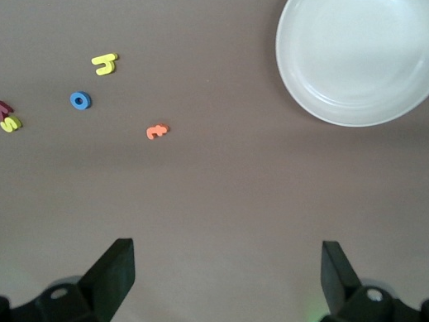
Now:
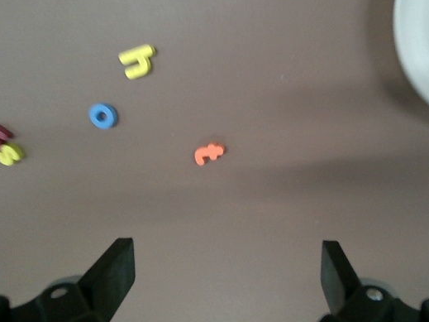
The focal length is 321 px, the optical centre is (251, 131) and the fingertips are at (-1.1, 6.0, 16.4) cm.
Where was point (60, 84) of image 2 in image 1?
[48, 75]
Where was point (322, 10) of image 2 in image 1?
[235, 35]
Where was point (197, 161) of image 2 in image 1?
[148, 136]
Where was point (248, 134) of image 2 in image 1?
[184, 119]
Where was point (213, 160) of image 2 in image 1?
[160, 136]
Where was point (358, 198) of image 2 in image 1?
[261, 168]
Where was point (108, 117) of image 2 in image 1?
[84, 101]
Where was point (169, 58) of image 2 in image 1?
[127, 62]
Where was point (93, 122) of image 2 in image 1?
[73, 104]
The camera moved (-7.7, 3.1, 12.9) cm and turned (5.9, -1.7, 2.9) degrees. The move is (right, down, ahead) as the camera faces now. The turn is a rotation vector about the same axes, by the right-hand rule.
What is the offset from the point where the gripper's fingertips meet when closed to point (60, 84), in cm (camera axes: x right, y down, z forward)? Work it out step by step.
Match in image 1: (48, 75)
Lens distortion: small
With the camera's turn undone = (48, 75) rotated by (-5.9, 1.7, -2.9) degrees = (62, 119)
Disparity in y = 119 - 84 = 35 px
Pixels from centre = 119 - 131 = -12 px
Depth = (focal length · move down - pixels from centre · move ahead) / disparity = (321 · 3.1 - (-12) · 12.9) / 35 = (995.1 - (-154.8)) / 35 = 1149.9 / 35 = 32.9 cm
Right of the camera ≈ -19.8 cm
Down from the camera ≈ -4.8 cm
Offset = (right, down, depth) - fingertips = (-19.8, -4.8, 32.9) - (-1.1, 6.0, 16.4) = (-18.7, -10.8, 16.5) cm
Between the fingers? no
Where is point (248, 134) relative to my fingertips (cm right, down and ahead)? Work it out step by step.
Match in image 1: (184, 119)
Lens distortion: small
With the camera's turn undone = (184, 119) rotated by (-5.9, 1.7, -2.9) degrees = (194, 155)
Disparity in x = 194 - 248 = -54 px
Pixels from centre = 194 - 251 = -57 px
Depth = (focal length · move right - pixels from centre · move ahead) / disparity = (321 · (-7.7) - (-57) · 12.9) / (-54) = (-2471.7 - (-735.3)) / (-54) = -1736.4 / (-54) = 32.2 cm
Right of the camera = (x - centre x) · depth / focal length = (248 - 251) · 32.2 / 321 = -0.3 cm
Down from the camera = (y - centre y) · depth / focal length = (134 - 131) · 32.2 / 321 = 0.3 cm
Offset = (right, down, depth) - fingertips = (-0.3, 0.3, 32.2) - (-1.1, 6.0, 16.4) = (0.8, -5.7, 15.8) cm
Between the fingers? no
